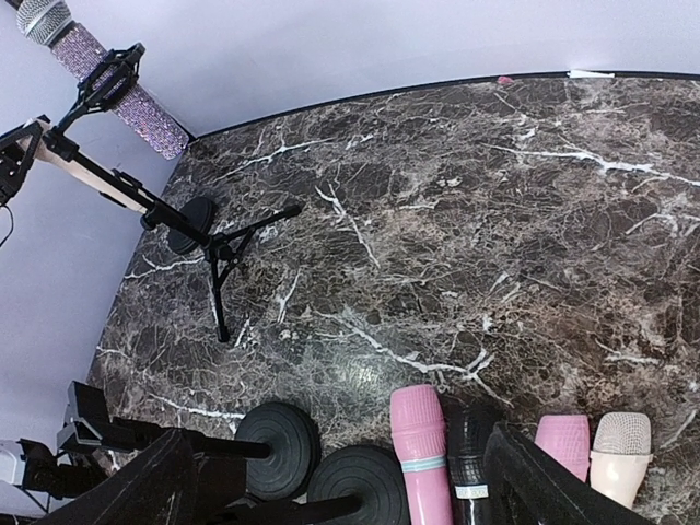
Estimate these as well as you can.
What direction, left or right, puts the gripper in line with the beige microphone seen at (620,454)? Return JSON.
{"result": "right"}
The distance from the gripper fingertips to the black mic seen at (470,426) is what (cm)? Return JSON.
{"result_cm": 19.6}
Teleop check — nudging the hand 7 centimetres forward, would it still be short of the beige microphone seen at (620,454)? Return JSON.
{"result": false}
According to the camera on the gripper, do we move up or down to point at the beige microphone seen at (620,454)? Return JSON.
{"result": "down"}
